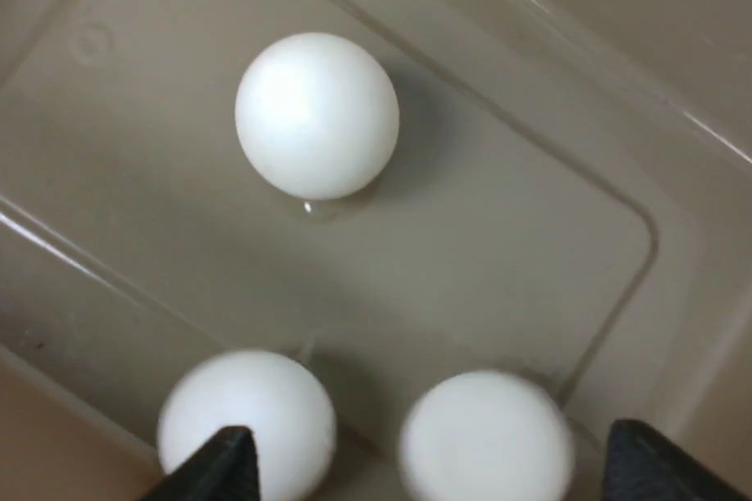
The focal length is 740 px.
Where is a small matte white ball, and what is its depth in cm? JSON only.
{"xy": [249, 388], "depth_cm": 16.0}
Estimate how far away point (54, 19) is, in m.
0.197
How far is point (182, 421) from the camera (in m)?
0.159
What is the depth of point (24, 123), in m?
0.193
